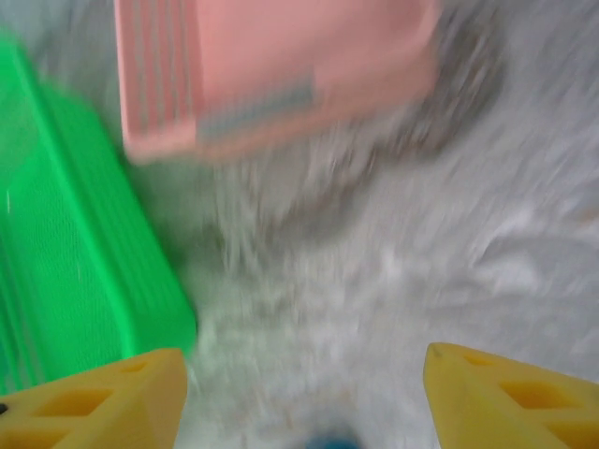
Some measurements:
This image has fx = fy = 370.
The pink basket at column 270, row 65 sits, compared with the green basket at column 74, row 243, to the right in the photo.
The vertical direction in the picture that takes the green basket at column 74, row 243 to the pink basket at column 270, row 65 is up.
